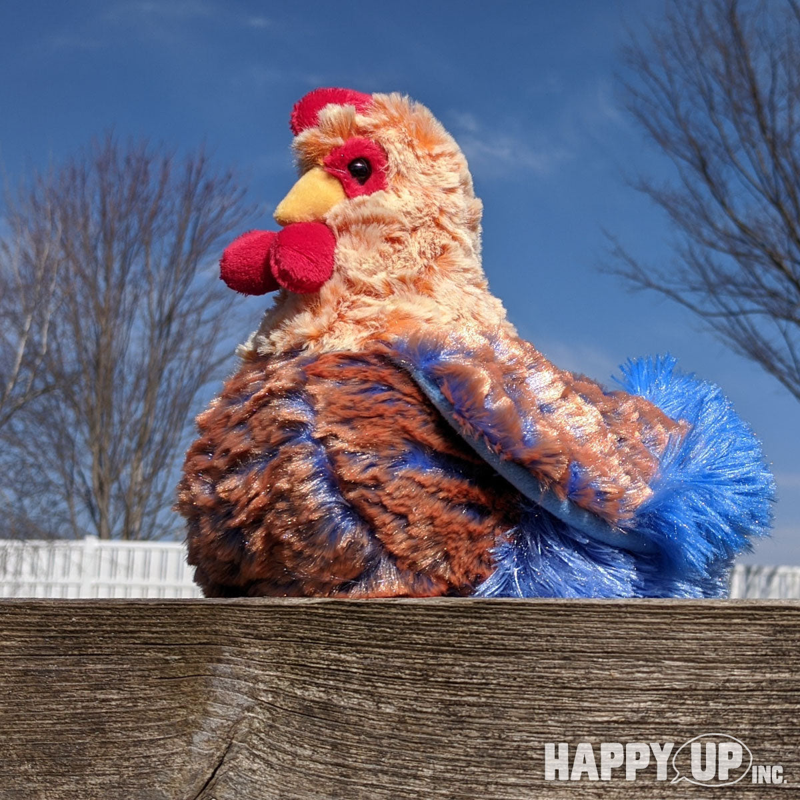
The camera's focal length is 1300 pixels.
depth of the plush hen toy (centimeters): 56.5
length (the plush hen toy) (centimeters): 27.0
